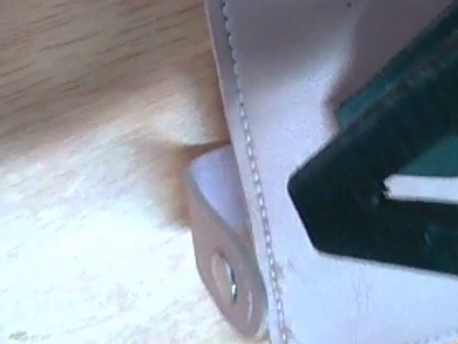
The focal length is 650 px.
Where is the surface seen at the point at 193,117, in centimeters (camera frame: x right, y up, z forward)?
(-0.8, 1.2, 14.8)

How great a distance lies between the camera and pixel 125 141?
145mm

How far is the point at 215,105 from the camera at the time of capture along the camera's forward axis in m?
0.148

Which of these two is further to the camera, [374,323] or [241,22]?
[374,323]

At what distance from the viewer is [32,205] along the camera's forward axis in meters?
0.144

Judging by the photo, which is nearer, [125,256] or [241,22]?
[241,22]

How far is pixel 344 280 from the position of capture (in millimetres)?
154

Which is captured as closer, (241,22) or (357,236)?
(357,236)

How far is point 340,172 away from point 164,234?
6.5 centimetres

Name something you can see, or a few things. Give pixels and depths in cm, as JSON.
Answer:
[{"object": "card holder", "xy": [319, 110], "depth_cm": 13.8}, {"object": "snap", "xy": [228, 268], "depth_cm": 11.6}]

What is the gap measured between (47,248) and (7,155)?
0.023 m

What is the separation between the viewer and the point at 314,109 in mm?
138

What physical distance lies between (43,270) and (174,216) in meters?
0.031

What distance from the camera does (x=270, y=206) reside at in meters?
0.144

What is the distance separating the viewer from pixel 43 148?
141mm

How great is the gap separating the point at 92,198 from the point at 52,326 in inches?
1.26

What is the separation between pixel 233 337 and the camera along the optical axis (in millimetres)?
171

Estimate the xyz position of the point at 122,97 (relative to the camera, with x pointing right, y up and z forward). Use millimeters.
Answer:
(-22, 16, 141)
